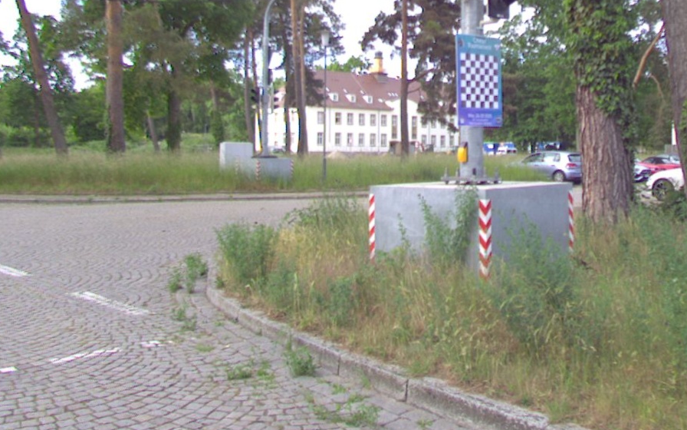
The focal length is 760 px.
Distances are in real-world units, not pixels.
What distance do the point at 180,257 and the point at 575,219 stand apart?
627 cm

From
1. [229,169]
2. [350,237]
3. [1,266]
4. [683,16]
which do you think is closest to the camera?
[350,237]

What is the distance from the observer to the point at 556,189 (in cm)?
693

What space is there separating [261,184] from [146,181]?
11.9 feet

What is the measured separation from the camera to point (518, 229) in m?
5.33

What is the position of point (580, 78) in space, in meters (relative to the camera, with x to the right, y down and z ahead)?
(3.02, -1.67, 9.39)

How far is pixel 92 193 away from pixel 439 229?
20.7 m

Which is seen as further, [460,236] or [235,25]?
[235,25]

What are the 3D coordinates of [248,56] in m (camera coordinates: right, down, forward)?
(-8.08, -13.24, 66.17)

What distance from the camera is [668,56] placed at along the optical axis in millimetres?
9656

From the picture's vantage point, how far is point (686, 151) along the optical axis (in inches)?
370

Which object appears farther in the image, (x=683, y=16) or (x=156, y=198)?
(x=156, y=198)

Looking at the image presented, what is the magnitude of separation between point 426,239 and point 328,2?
203 feet

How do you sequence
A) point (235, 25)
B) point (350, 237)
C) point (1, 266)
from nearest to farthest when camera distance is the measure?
point (350, 237) < point (1, 266) < point (235, 25)

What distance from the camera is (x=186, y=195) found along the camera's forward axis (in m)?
25.4

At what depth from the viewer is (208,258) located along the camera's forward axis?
11306mm

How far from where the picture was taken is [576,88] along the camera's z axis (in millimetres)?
9549

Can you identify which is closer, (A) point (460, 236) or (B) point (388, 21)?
(A) point (460, 236)

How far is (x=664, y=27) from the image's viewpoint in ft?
31.8

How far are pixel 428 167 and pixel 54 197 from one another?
41.8 ft

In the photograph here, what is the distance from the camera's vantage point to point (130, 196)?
2507 centimetres

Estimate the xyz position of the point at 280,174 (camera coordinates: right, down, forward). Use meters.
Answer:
(-2.06, -1.34, 26.33)

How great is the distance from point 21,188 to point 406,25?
844 inches
